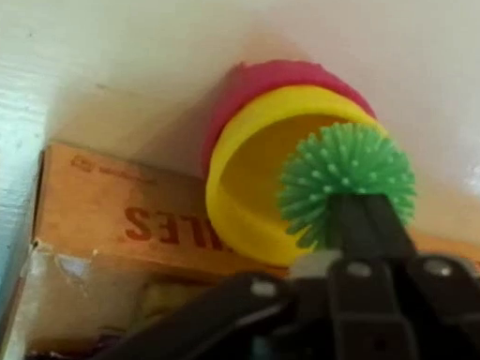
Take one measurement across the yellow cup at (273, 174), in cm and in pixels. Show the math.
Actual size: about 5.7 cm
Edge pixels: (227, 243), (329, 91)
Size in the image = sqrt((329 - 227)^2 + (243 - 91)^2) = 183 px
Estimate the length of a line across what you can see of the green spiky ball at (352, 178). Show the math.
Actual size: about 3.5 cm
Edge pixels: (278, 203), (408, 161)
Size in the image = sqrt((408 - 278)^2 + (203 - 161)^2) = 137 px
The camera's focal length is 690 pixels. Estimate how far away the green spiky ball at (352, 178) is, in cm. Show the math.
Depth = focal length * actual size / size in the image = 690 * 3.5 / 137 = 17.6 cm
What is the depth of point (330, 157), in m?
0.17
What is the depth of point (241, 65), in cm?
23.9
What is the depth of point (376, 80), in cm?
25.0
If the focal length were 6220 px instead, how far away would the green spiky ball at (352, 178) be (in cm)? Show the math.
Depth = focal length * actual size / size in the image = 6220 * 3.5 / 137 = 158.9 cm
